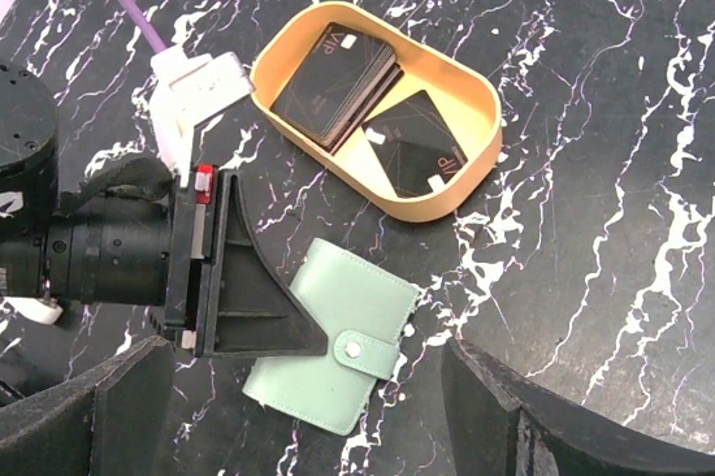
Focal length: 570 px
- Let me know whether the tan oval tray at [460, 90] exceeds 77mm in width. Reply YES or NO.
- YES.
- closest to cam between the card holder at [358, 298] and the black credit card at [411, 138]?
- The card holder.
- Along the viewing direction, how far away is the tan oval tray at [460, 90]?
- 0.388m.
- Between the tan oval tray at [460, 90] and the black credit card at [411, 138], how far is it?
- 0.046m.
